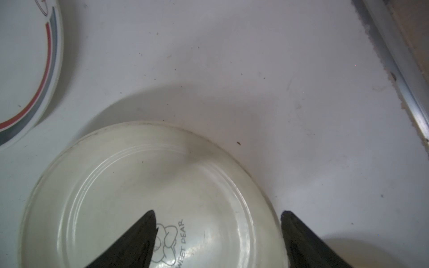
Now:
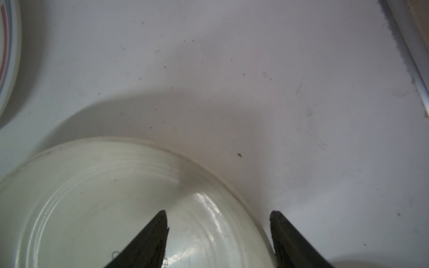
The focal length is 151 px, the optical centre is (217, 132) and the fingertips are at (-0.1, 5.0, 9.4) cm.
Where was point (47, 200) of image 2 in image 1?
[86, 178]
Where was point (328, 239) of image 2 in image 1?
[319, 218]
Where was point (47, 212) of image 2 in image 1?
[86, 188]
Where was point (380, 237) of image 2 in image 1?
[366, 216]
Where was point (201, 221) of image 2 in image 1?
[214, 198]
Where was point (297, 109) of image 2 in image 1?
[288, 103]
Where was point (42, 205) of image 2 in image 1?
[82, 182]
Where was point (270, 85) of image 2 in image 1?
[264, 83]
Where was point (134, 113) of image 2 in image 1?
[149, 108]
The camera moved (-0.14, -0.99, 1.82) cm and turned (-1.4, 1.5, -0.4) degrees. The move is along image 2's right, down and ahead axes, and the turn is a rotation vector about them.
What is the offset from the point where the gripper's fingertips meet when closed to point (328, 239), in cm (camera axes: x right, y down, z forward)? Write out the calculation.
In image 1: (319, 218)
Lens distortion: small
Without the rotation = (319, 218) rotated by (1.4, -1.5, 0.4) degrees = (311, 212)
Disparity in y = 212 - 239 = -27 px
Pixels from centre = 212 - 132 = 80 px
Depth = (focal length × move down - pixels from centre × move ahead) / disparity = (151 × (-0.99) - 80 × 1.82) / (-27) = (-149.49 - 145.6) / (-27) = -295.09 / (-27) = 10.9 cm
Right of the camera ≈ 8.1 cm
Down from the camera ≈ 7.3 cm
Offset = (right, down, depth) - fingertips = (8.1, 7.3, 10.9) - (-0.1, 5.0, 9.4) = (8.2, 2.3, 1.5) cm
Would the fingertips close on that exact spot? no
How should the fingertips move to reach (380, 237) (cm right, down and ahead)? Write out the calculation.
In image 1: (366, 216)
Lens distortion: small
Without the rotation = (366, 216) rotated by (1.4, -1.5, 0.4) degrees = (356, 210)
Disparity in y = 210 - 237 = -27 px
Pixels from centre = 210 - 132 = 78 px
Depth = (focal length × move down - pixels from centre × move ahead) / disparity = (151 × (-0.99) - 78 × 1.82) / (-27) = (-149.49 - 141.96) / (-27) = -291.45 / (-27) = 10.8 cm
Right of the camera ≈ 11.8 cm
Down from the camera ≈ 7.1 cm
Offset = (right, down, depth) - fingertips = (11.8, 7.1, 10.8) - (-0.1, 5.0, 9.4) = (11.9, 2.1, 1.4) cm
Would the fingertips close on that exact spot? no
